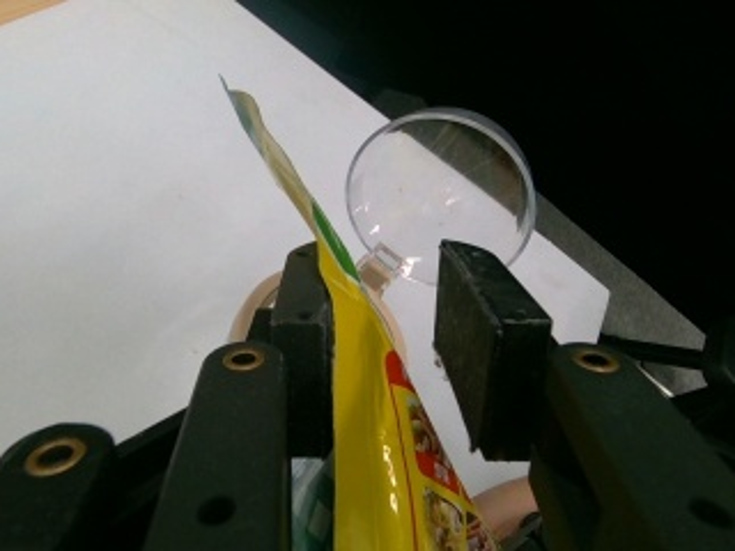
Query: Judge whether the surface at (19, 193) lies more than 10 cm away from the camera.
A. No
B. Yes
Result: B.
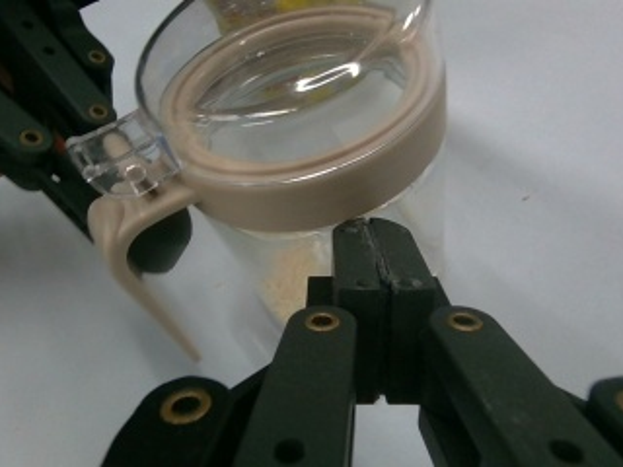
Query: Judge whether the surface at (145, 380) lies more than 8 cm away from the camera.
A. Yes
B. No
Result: A.
